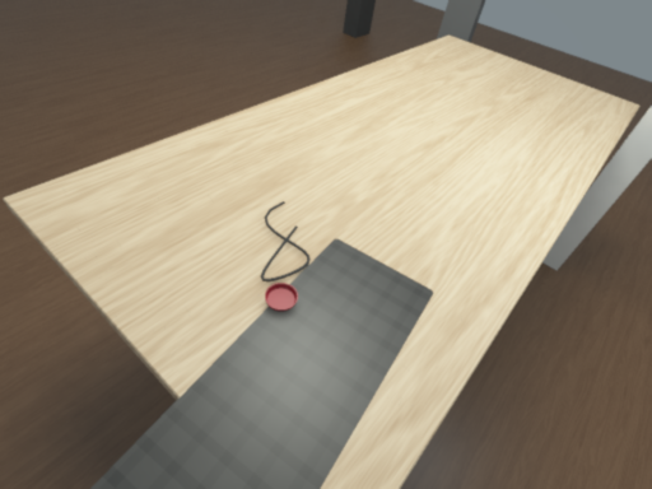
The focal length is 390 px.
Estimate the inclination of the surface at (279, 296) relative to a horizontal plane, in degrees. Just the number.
1
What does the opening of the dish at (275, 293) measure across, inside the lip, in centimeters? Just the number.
5
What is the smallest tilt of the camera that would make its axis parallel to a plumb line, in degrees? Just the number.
45
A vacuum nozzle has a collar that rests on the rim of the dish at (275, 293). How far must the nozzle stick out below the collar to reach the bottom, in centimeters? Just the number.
1
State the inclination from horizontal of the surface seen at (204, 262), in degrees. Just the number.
0
